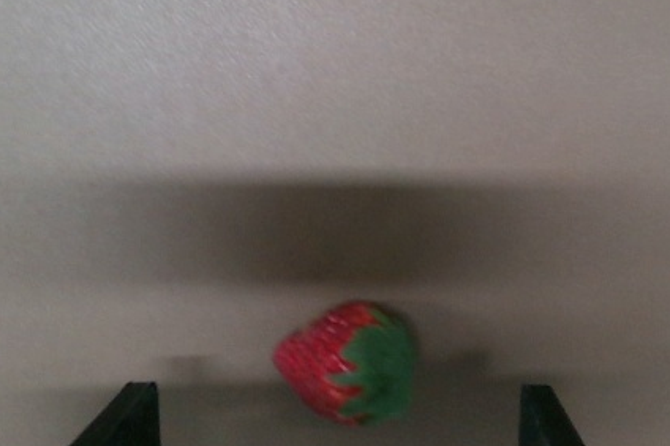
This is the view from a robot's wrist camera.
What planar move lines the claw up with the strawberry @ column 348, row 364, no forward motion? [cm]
Right 0.2 cm; up 1.0 cm
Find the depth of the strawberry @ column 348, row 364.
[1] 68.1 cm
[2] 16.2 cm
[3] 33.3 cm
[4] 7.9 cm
[2]
